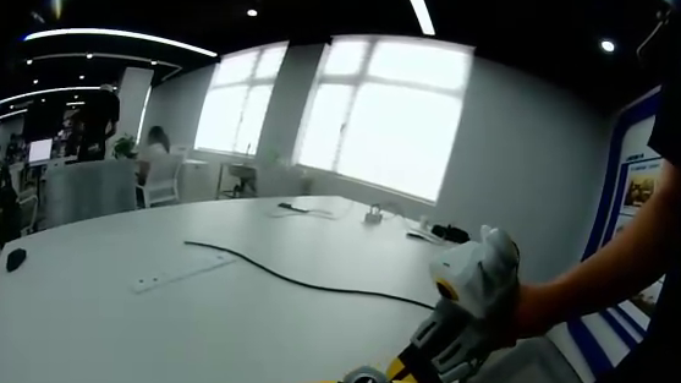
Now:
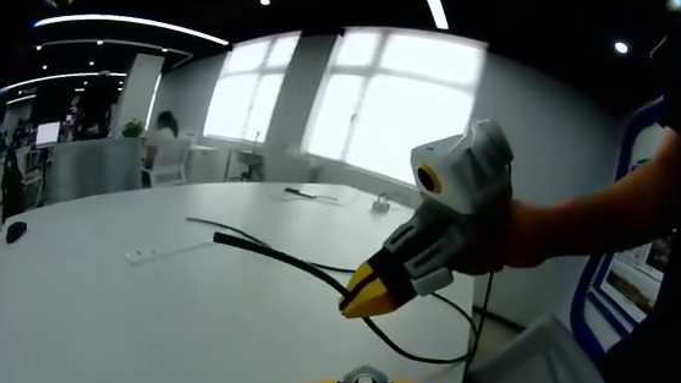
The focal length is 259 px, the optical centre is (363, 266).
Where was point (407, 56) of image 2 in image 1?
[395, 64]
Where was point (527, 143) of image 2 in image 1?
[517, 146]
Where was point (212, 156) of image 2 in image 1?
[204, 169]
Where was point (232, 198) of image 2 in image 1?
[227, 217]
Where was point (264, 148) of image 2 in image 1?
[256, 160]
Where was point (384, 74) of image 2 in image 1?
[372, 82]
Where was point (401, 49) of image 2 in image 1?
[389, 57]
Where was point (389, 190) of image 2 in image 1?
[381, 200]
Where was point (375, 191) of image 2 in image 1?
[368, 202]
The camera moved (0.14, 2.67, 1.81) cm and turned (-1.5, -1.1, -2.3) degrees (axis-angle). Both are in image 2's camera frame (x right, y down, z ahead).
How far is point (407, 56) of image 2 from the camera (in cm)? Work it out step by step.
In image 1: (395, 64)
Lens distortion: too large to triangulate
Depth ≈ 215.5 cm
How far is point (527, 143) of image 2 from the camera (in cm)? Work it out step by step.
In image 1: (517, 146)
Lens distortion: too large to triangulate
Depth ≈ 187.1 cm
